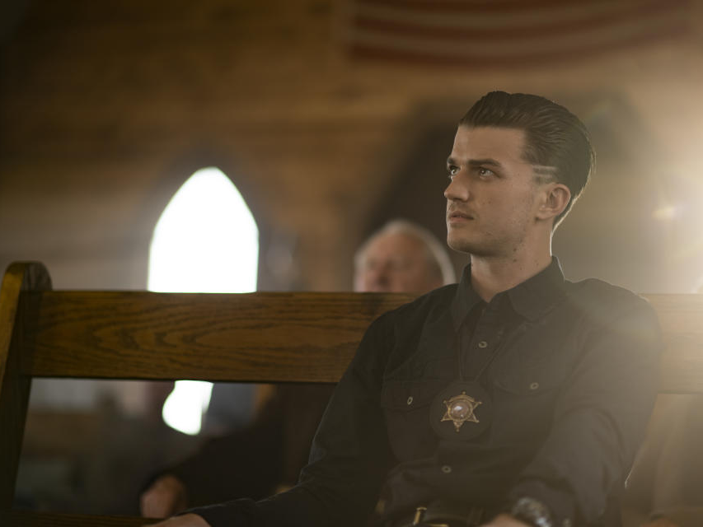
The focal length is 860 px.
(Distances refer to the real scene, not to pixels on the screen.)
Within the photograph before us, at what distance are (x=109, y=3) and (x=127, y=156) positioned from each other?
1.32 m

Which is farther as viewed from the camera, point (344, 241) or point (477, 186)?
point (344, 241)

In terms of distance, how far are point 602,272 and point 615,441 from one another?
486 cm

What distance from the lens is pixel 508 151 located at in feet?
4.18

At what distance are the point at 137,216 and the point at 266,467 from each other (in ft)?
14.1

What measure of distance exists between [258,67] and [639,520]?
17.6 ft

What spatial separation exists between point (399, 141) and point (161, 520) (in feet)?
16.5

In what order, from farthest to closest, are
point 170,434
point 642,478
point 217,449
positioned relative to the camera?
point 170,434 → point 217,449 → point 642,478

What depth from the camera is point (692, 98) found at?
18.7 ft

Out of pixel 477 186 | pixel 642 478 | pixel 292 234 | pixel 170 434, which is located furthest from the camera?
pixel 292 234

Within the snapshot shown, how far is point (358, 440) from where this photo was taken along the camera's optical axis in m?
1.32

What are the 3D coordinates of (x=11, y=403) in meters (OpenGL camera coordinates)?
(-0.63, -0.26, -1.63)

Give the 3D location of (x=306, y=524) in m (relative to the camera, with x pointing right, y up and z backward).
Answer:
(-0.07, -0.38, -1.27)

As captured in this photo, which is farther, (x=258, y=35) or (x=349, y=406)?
(x=258, y=35)

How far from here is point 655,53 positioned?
581 centimetres

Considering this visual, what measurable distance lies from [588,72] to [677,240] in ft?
4.25

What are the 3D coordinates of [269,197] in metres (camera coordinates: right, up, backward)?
(-0.60, 0.49, -6.39)

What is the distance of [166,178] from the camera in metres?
6.60

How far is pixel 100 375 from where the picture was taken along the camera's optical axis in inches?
63.7

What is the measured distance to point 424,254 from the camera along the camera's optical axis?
121 inches

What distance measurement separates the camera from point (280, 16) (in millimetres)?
6613

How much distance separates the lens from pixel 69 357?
5.43ft

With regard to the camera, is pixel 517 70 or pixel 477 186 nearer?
pixel 477 186
